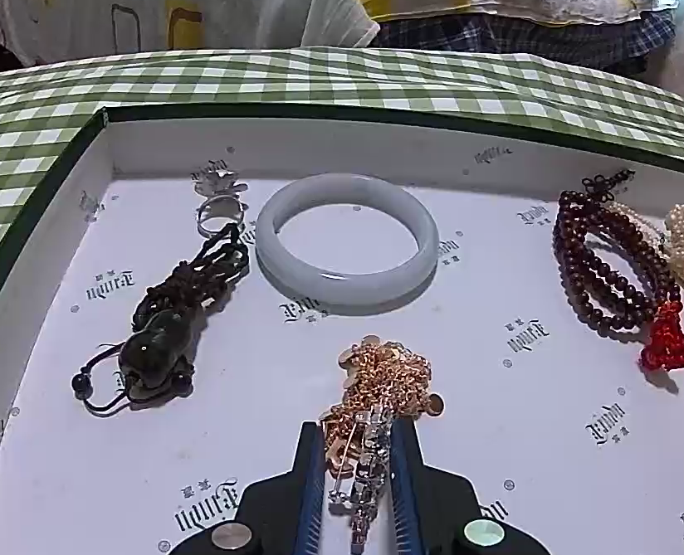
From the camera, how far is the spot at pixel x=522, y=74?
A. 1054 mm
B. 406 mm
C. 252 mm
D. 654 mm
B.

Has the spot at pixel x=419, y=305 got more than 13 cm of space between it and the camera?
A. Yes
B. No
A.

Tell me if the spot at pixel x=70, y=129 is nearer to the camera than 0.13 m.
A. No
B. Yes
A.

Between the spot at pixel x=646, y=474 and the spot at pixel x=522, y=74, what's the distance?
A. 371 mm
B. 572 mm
A.

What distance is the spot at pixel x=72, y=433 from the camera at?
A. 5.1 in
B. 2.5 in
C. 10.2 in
A.

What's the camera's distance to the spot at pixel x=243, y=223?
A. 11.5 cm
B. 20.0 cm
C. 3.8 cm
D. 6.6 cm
B.

